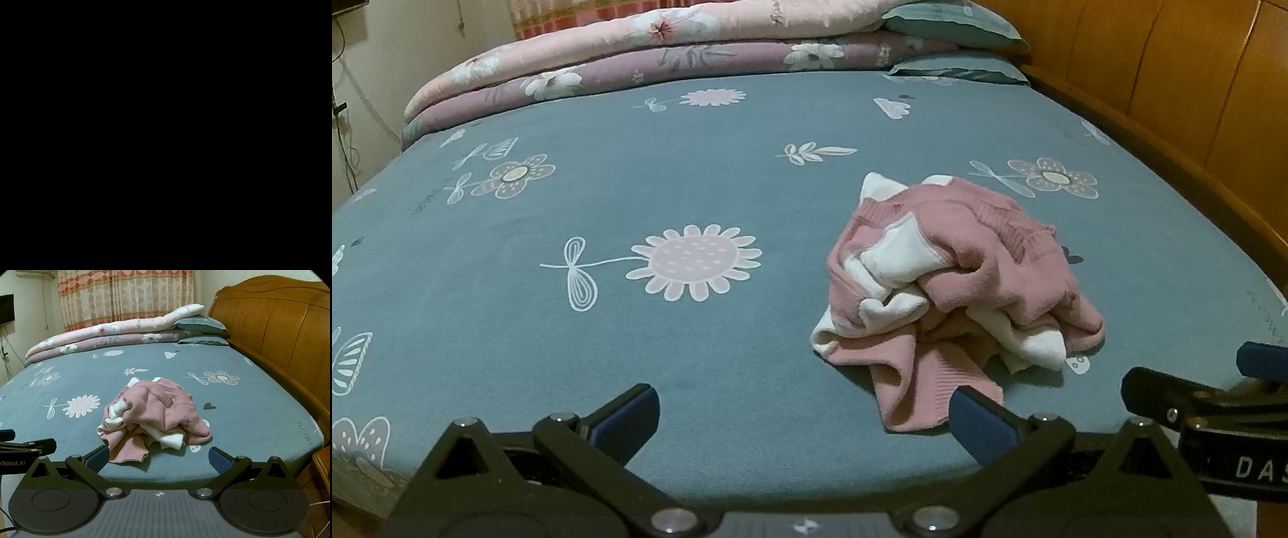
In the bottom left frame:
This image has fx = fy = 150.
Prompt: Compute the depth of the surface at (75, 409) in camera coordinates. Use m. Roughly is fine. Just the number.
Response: 0.48

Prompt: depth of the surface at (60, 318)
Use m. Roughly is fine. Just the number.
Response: 2.07

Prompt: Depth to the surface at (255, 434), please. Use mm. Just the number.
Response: 367

